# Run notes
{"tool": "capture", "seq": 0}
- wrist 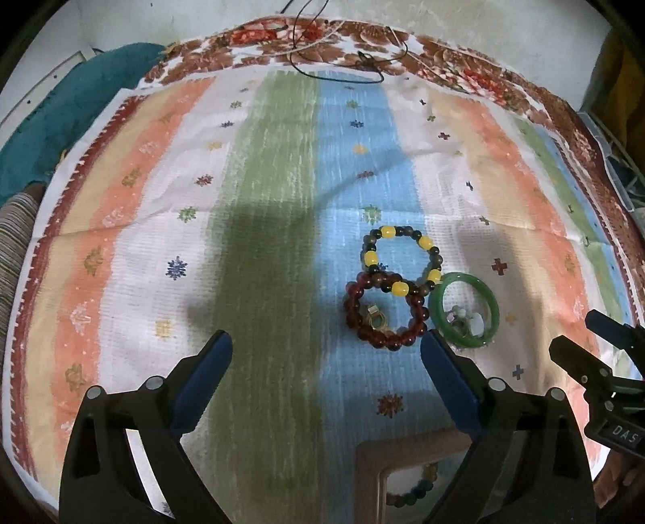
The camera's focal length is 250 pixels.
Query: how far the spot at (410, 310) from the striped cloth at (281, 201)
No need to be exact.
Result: 162 mm
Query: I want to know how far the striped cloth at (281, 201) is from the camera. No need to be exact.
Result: 243 mm
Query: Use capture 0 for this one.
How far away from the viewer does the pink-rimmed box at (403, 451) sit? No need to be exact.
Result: 149 mm
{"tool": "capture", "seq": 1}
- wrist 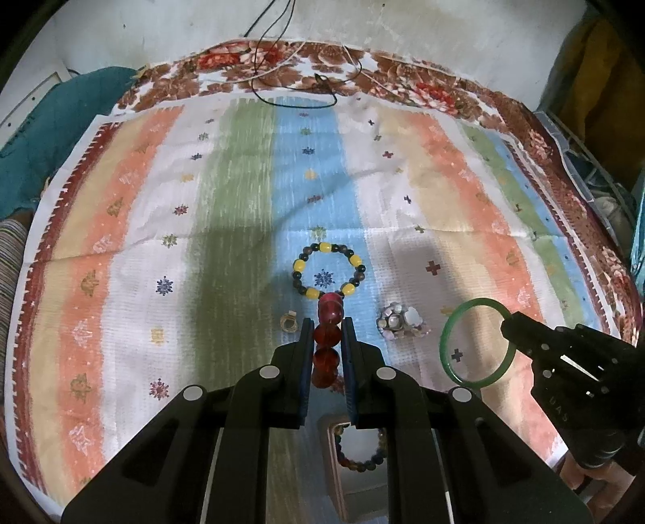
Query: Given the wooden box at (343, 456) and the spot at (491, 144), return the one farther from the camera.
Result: the spot at (491, 144)
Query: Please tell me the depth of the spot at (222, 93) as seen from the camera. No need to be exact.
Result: 453 mm
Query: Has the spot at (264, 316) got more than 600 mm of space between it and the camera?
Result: nope
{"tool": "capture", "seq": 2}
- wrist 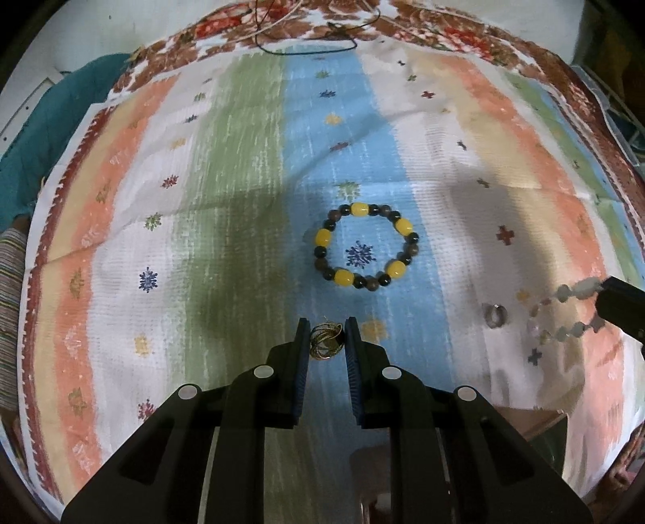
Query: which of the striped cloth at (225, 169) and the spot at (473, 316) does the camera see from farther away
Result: the striped cloth at (225, 169)
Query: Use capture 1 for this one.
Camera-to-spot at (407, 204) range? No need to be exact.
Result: 346 mm
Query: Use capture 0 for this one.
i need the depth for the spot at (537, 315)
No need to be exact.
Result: 204 mm
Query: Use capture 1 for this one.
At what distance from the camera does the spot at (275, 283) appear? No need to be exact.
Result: 265 mm
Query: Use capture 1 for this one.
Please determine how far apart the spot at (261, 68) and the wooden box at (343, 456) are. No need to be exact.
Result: 830 mm
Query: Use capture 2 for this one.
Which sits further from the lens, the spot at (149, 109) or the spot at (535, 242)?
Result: the spot at (149, 109)
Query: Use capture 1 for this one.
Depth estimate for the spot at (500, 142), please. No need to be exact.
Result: 576 mm
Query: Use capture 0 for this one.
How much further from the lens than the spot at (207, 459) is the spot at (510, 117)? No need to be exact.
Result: 301 mm
